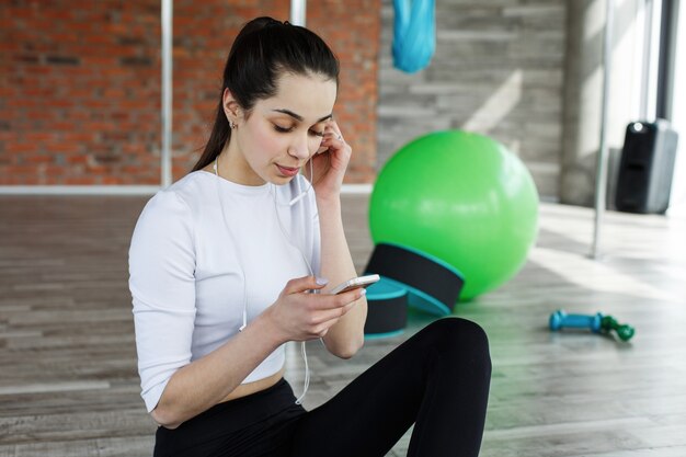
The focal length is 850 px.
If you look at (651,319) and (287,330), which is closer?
(287,330)

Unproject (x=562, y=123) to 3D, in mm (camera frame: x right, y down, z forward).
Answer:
(2058, -985, 7961)

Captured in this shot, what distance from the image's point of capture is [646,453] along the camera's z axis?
2088mm

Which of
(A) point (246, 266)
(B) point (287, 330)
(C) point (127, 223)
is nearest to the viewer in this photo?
(B) point (287, 330)

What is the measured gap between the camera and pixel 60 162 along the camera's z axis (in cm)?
764

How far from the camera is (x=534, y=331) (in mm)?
3262

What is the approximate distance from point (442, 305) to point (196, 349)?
2.07 metres

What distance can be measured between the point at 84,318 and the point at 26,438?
1.27m

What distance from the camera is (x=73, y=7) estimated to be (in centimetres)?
749

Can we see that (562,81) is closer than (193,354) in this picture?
No

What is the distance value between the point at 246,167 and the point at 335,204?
0.20m

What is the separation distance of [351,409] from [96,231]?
442 cm

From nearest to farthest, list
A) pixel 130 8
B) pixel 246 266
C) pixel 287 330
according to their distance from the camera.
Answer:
pixel 287 330 < pixel 246 266 < pixel 130 8

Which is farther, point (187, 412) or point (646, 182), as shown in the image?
point (646, 182)

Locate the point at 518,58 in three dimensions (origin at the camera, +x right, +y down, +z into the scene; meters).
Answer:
(1.68, -1.62, 8.11)

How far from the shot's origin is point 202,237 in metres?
1.35

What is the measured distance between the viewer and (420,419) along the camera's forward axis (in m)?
1.33

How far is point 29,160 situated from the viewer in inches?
298

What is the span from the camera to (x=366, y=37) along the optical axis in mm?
8188

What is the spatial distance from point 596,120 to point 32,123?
4.99 meters

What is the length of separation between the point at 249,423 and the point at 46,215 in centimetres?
521

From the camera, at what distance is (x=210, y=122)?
1.58m

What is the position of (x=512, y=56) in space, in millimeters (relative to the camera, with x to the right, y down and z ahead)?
(1617, -1643, 8117)
